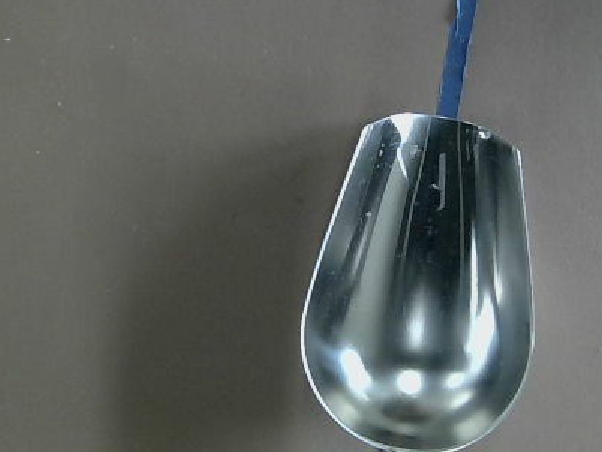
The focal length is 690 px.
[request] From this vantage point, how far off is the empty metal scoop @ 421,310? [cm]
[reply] 30.2 cm.
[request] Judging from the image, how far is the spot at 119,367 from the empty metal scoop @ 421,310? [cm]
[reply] 15.2 cm.
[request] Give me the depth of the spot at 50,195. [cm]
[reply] 34.4 cm.
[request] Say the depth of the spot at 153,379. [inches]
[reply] 13.5 in.
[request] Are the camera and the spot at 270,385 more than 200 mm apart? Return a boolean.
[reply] True
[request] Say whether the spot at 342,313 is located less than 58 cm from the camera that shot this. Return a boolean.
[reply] True
